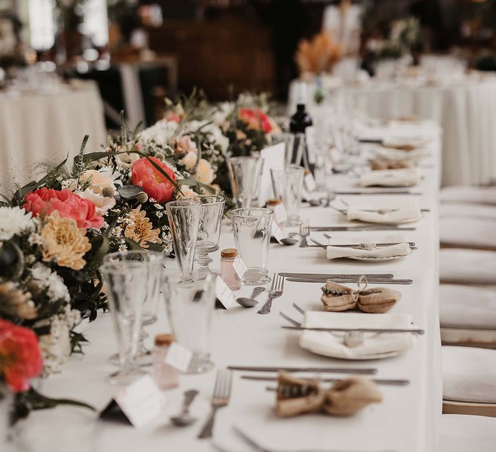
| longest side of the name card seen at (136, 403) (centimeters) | 8 |
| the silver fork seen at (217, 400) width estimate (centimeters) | 2 |
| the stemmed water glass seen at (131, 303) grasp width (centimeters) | 6 |
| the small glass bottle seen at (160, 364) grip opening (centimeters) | 4 |
